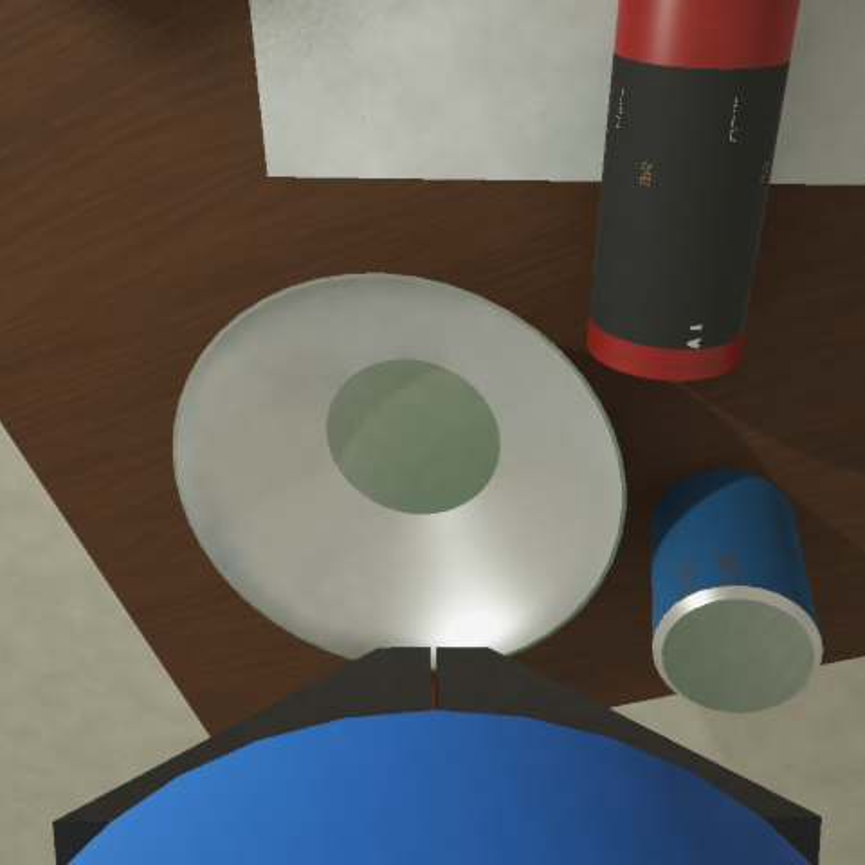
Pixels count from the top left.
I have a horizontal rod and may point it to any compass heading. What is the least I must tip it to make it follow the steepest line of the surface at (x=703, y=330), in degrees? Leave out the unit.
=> 24
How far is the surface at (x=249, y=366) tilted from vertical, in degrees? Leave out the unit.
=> 50
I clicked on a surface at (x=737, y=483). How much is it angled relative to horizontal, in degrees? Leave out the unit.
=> 90
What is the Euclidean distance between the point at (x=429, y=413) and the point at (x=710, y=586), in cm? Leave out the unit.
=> 17.7
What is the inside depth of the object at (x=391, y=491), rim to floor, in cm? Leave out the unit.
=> 5.4
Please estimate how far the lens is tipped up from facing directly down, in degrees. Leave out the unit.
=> 30
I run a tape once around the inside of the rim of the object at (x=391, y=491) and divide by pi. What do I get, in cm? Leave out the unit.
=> 22.7
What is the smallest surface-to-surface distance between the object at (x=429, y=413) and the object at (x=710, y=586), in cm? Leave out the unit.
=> 2.1
